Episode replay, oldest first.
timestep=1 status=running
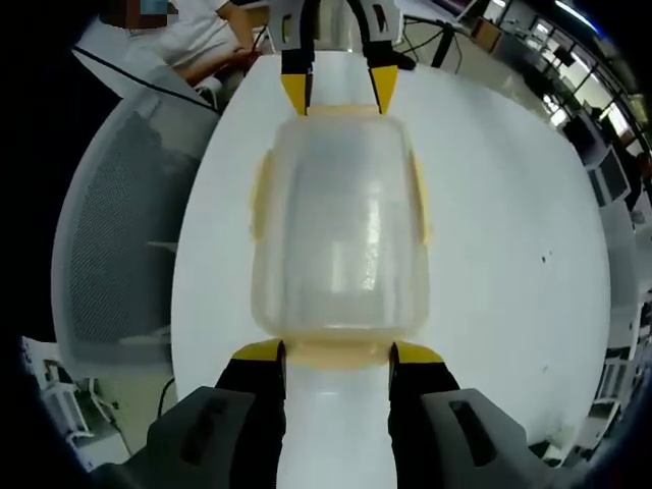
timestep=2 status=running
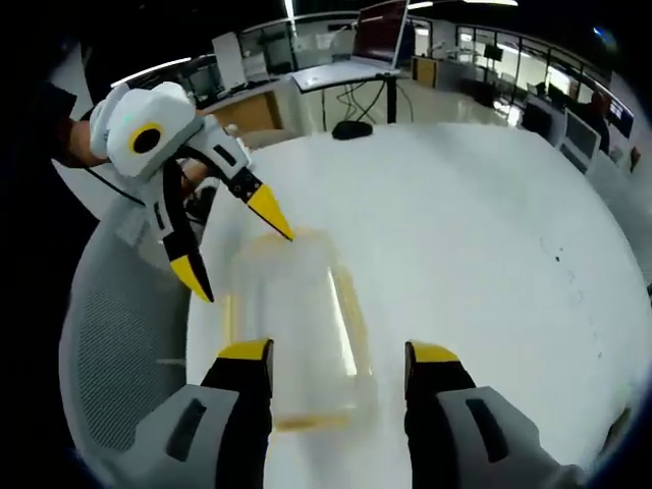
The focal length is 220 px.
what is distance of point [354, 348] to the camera 20.5 cm
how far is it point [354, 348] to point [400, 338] 5.0 cm
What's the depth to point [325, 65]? 58.2 cm
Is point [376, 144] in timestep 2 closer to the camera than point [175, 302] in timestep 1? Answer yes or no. no
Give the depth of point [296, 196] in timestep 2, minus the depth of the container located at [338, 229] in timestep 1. 16.1 cm
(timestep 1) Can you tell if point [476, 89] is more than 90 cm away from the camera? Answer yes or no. no
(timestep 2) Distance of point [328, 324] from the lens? 22.4 cm
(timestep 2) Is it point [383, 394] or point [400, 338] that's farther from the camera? point [400, 338]
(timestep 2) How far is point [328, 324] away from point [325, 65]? 83.2 cm
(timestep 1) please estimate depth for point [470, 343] 21.5 cm
